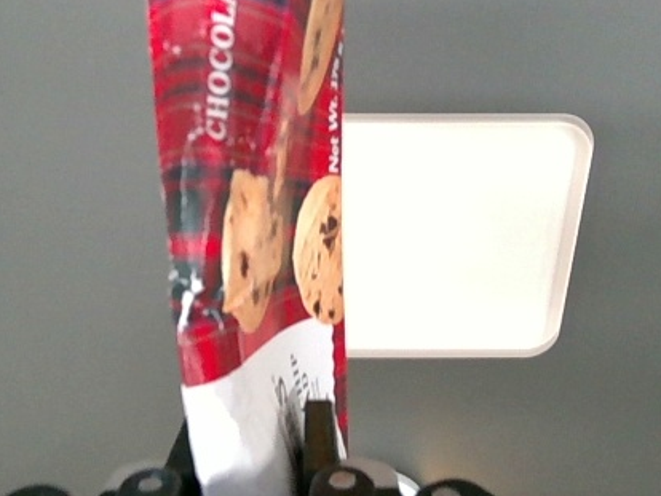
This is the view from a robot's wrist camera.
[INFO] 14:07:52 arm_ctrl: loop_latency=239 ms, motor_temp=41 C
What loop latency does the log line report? 239 ms
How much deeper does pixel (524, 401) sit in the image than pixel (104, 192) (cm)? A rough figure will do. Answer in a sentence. It's 11 centimeters farther away.
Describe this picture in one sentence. A gripper holds a shiny red plaid cookie package in front of a plain grey surface, with a white rounded rectangular tray or bin partly hidden behind it.
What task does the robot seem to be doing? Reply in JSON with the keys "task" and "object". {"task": "holding or moving a package, possibly to place it in the white tray", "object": "red cookie package"}
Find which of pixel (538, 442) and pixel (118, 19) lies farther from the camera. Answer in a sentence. Pixel (538, 442), it's more distant.
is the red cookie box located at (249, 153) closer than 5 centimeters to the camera no
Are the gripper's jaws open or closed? Closed on an item
